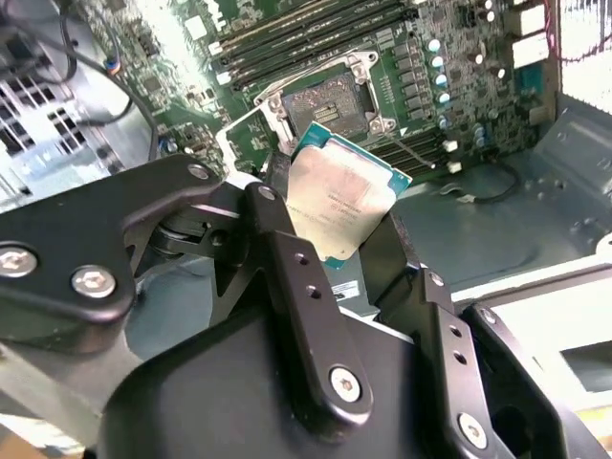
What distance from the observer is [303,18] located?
0.273m

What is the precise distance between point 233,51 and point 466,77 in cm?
18.0

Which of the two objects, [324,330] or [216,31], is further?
[216,31]

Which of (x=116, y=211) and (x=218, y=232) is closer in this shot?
(x=116, y=211)

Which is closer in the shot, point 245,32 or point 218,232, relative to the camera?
point 218,232

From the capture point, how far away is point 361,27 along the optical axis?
276mm

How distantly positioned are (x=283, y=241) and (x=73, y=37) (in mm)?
309

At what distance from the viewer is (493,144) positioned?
1.063 feet

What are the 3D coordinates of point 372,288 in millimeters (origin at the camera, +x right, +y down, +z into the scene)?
(25, 22, 139)

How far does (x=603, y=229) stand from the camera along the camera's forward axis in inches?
8.04

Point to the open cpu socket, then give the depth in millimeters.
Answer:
(331,102), 305 millimeters

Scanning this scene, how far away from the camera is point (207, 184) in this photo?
10.2 centimetres

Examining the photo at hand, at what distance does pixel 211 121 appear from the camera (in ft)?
1.041

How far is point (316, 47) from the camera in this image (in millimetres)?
283

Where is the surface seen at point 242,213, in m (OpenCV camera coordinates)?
(-0.017, -0.004, 0.105)

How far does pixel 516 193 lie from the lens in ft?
0.938

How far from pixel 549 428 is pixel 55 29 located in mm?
362
